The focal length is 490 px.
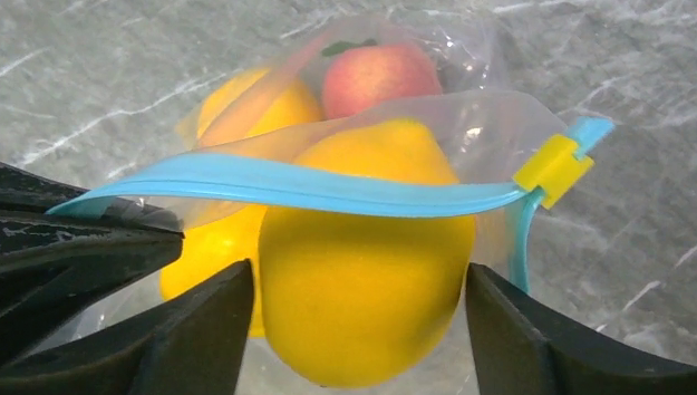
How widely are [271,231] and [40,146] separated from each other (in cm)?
35.9

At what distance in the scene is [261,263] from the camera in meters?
0.139

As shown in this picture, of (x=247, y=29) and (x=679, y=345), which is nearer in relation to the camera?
(x=679, y=345)

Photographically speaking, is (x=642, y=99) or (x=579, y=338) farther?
(x=642, y=99)

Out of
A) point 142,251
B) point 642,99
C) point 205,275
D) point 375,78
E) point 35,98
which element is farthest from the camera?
point 35,98

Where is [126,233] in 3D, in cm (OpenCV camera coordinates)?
(-5.7, 0.9, 12.7)

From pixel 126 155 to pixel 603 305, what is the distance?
357 millimetres

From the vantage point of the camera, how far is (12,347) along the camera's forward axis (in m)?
0.125

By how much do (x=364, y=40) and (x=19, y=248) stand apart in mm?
262

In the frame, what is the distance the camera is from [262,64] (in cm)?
35.8

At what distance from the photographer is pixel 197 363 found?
0.336 feet

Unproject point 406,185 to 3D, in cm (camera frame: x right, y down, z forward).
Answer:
(1.4, -0.3, 11.1)

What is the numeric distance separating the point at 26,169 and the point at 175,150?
13.9cm

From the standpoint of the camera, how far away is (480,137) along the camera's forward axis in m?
0.305

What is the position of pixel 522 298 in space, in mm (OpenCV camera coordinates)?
(39, 23, 106)

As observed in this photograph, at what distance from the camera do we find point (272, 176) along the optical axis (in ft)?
0.359

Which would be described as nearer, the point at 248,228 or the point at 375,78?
the point at 248,228

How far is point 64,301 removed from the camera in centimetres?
13.0

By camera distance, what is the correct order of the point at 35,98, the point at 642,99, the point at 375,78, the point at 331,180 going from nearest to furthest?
the point at 331,180 < the point at 375,78 < the point at 642,99 < the point at 35,98

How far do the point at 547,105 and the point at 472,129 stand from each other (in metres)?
0.050

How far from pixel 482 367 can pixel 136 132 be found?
34.2 cm

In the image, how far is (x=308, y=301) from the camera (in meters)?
0.128

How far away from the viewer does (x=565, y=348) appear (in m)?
0.076
